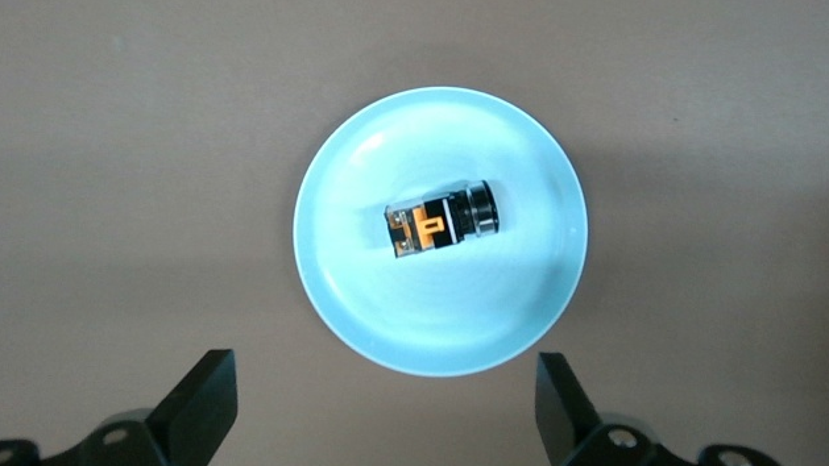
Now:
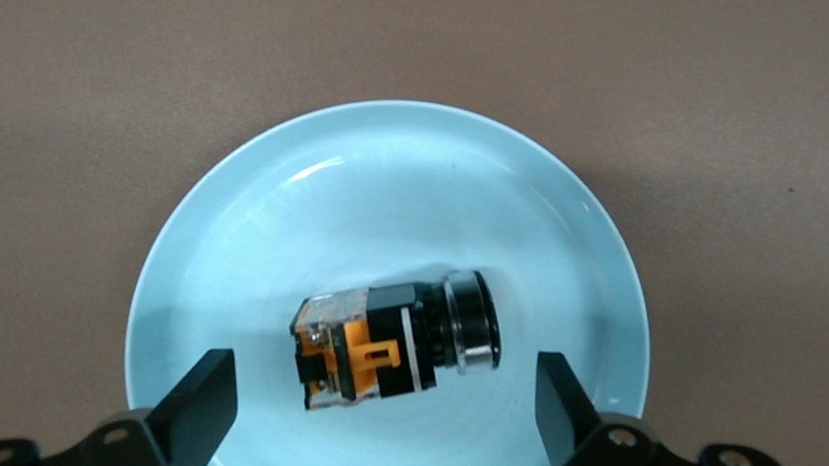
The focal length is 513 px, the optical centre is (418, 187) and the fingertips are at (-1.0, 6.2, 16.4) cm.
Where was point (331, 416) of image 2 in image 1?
[409, 261]
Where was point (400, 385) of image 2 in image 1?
[445, 241]
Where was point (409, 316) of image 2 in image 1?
[447, 203]
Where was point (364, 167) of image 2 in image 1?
[416, 127]
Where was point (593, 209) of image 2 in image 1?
[551, 144]
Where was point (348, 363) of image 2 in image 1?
[416, 231]
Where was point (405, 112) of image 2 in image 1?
[438, 93]
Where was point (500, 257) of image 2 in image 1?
[498, 174]
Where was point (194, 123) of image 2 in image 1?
[314, 110]
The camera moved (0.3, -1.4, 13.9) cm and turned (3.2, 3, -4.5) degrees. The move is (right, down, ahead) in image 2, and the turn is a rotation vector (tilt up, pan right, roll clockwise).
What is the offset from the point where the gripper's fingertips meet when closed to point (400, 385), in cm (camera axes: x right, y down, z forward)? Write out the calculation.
Match in image 1: (445, 241)
Lens distortion: small
Without the rotation = (445, 241) rotated by (-3.2, -3, 4.5) degrees = (413, 271)
Disparity in y = 271 - 385 = -114 px
Pixels from centre = 271 - 187 = 84 px
Depth = (focal length * move down - pixels from centre * move ahead) / disparity = (513 * (-1.4) - 84 * 13.9) / (-114) = (-718.2 - 1167.6) / (-114) = -1885.8 / (-114) = 16.5 cm
Right of the camera = (x - centre x) * depth / focal length = (400 - 418) * 16.5 / 513 = -0.6 cm
Down from the camera = (y - centre y) * depth / focal length = (385 - 187) * 16.5 / 513 = 6.4 cm
Offset = (right, down, depth) - fingertips = (-0.6, 6.4, 16.5) - (-1.0, 6.2, 16.4) = (0.4, 0.2, 0.1) cm
Is that point where the fingertips would close? yes
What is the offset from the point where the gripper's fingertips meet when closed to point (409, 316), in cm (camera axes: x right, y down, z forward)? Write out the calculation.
Match in image 1: (447, 203)
Lens distortion: small
Without the rotation = (447, 203) rotated by (-3.2, -3, 4.5) degrees = (418, 233)
Disparity in y = 233 - 316 = -83 px
Pixels from centre = 233 - 187 = 46 px
Depth = (focal length * move down - pixels from centre * move ahead) / disparity = (513 * (-1.4) - 46 * 13.9) / (-83) = (-718.2 - 639.4) / (-83) = -1357.6 / (-83) = 16.4 cm
Right of the camera = (x - centre x) * depth / focal length = (409 - 418) * 16.4 / 513 = -0.3 cm
Down from the camera = (y - centre y) * depth / focal length = (316 - 187) * 16.4 / 513 = 4.1 cm
Offset = (right, down, depth) - fingertips = (-0.3, 4.1, 16.4) - (-1.0, 6.2, 16.4) = (0.7, -2.1, 0.0) cm
Is that point where the fingertips would close? no
